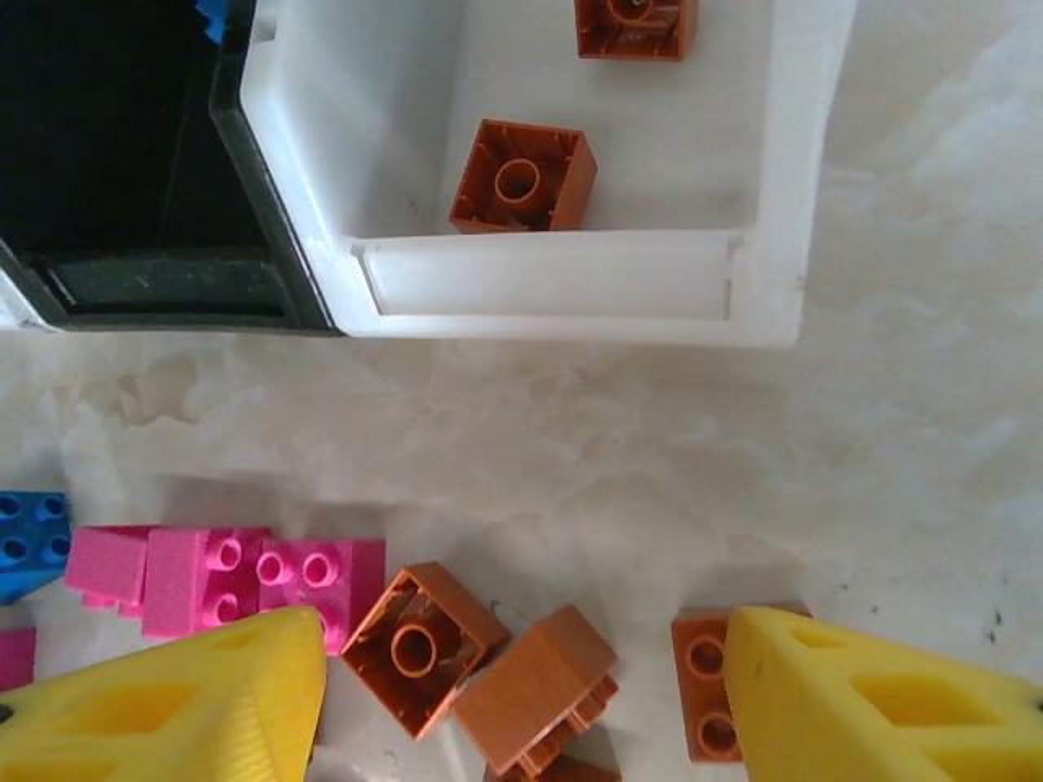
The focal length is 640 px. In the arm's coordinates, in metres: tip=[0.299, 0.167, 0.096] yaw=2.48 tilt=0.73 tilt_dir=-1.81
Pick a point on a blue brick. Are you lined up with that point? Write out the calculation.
Blue brick: at (35, 520)
Where the gripper would land if it went straight down: (635, 590)
Error right in the image ≈ -0.216 m
Error up in the image ≈ 0.019 m
Image right, in the arm's axes = (cos(yaw), sin(yaw)) = (cos(2.48), sin(2.48)) = (-0.789, 0.614)
Image up, in the arm's axes = (-sin(yaw), cos(yaw)) = (-0.614, -0.789)
Move = error right * image right + error up * image up = -0.216 * (-0.789, 0.614) + 0.019 * (-0.614, -0.789) = (0.159, -0.148) m
New position = tip + move = (0.299, 0.167) + (0.159, -0.148) = (0.458, 0.019) m
Distance to move = sqrt(0.159^2 + (-0.148)^2) = 0.217 m
Lined up (within 0.02 m)? 0.217 >= 0.02, so no
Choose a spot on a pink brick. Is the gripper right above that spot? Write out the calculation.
Pink brick: at (334, 577)
Where the gripper would land if it went straight down: (635, 590)
Error right in the image ≈ -0.079 m
Error up in the image ≈ 0.003 m
Image right, in the arm's axes = (cos(yaw), sin(yaw)) = (cos(2.48), sin(2.48)) = (-0.789, 0.614)
Image up, in the arm's axes = (-sin(yaw), cos(yaw)) = (-0.614, -0.789)
Move = error right * image right + error up * image up = -0.079 * (-0.789, 0.614) + 0.003 * (-0.614, -0.789) = (0.060, -0.051) m
New position = tip + move = (0.299, 0.167) + (0.060, -0.051) = (0.359, 0.116) m
Distance to move = sqrt(0.060^2 + (-0.051)^2) = 0.079 m
Lined up (within 0.02 m)? 0.079 >= 0.02, so no
